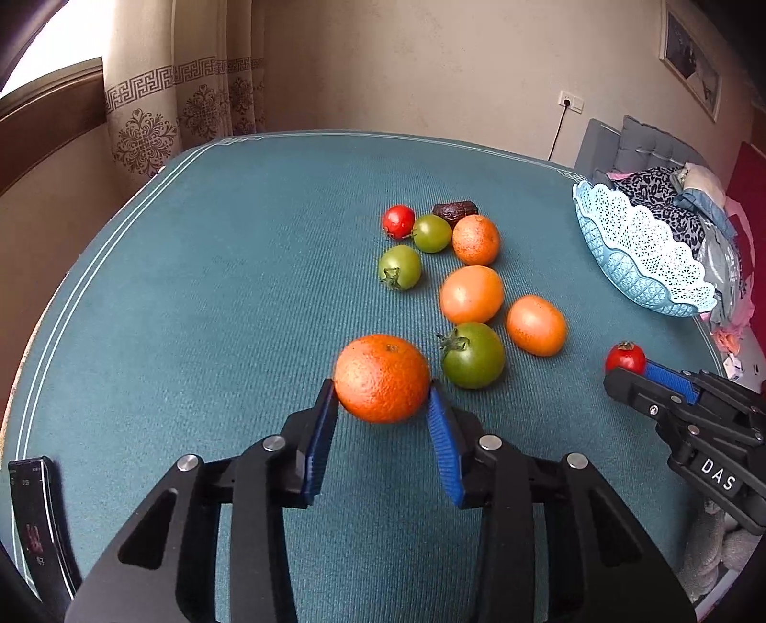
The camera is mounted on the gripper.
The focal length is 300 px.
1. Locate a large green tomato with one point. Answer None if you can't see it.
(473, 355)
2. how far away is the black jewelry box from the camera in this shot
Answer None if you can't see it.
None
3. Point to a small red tomato, then give the depth in cm. Answer None if you can't see it.
(399, 221), 22.0 cm
4. Estimate the rough-skinned orange at (382, 377)'s real width, not how big it looks in the image. Answer None if you can't see it.
The real width of the rough-skinned orange at (382, 377) is roughly 3.8 cm.
